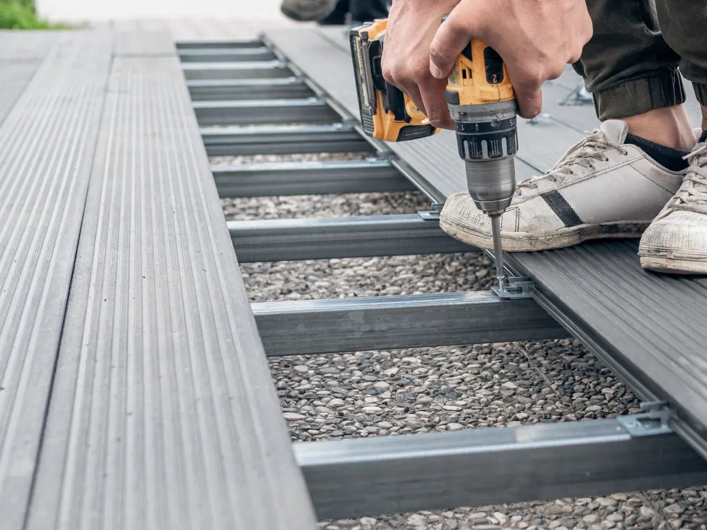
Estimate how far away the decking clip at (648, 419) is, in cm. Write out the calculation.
Opposite edges: (616, 420), (671, 412)
Real span ≈ 6.0 cm
Span in pixels = √((671 − 616)² + (420 − 412)²) = 56 px
Focal length ≈ 970 px
Distance from the camera = focal length × real span ÷ span in pixels = 970 × 6.0 ÷ 56 = 103.9 cm
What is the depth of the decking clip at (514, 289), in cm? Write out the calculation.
Opposite edges: (491, 287), (531, 287)
Real span ≈ 6.2 cm
Span in pixels = 531 − 491 = 40 px
Distance from the camera = focal length × real span ÷ span in pixels = 970 × 6.2 ÷ 40 = 150.3 cm
